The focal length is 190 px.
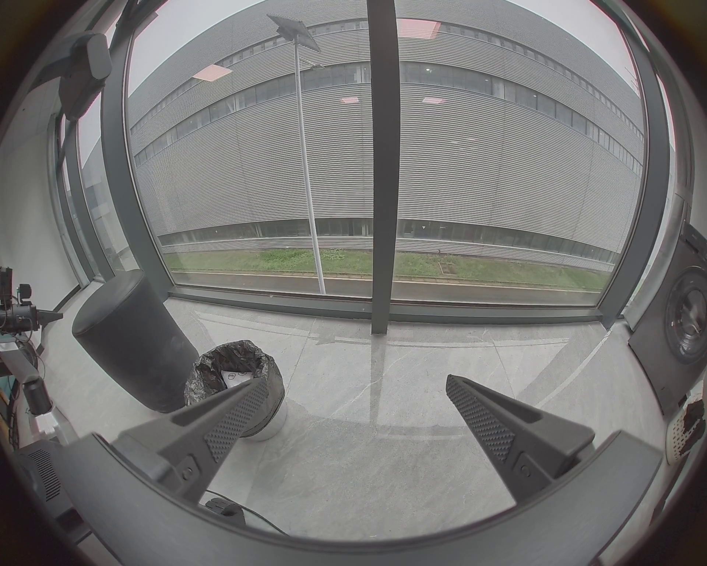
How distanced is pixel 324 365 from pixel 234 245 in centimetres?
69.8

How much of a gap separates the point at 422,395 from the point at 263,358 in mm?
499

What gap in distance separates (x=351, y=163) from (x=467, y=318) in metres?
0.782

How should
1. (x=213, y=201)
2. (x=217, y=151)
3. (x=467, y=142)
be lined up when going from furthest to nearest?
(x=213, y=201) > (x=217, y=151) > (x=467, y=142)

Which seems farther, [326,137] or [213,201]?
[213,201]

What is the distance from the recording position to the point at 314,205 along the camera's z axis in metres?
0.683

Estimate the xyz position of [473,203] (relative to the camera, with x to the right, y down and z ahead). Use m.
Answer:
(0.429, -0.284, 0.582)

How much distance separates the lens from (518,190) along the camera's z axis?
52.9 cm

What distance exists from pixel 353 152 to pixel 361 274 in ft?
1.567

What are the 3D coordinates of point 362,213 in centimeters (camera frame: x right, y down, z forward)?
(3.4, -25.8, 67.8)

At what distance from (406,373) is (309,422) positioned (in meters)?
0.363

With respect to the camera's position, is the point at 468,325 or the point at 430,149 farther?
the point at 468,325

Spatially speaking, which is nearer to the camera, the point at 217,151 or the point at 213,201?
the point at 217,151

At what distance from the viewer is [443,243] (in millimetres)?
693

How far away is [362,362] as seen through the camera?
0.674 meters

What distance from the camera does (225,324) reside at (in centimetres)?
84.9

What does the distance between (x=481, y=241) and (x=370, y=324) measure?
0.580 meters

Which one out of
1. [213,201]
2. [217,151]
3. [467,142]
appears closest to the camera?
[467,142]

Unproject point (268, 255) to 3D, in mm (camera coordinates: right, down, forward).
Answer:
(-394, -132, 843)

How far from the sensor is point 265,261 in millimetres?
865

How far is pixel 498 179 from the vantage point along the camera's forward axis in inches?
20.62

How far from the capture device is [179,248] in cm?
89.8

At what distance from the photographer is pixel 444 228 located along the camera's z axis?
0.660m
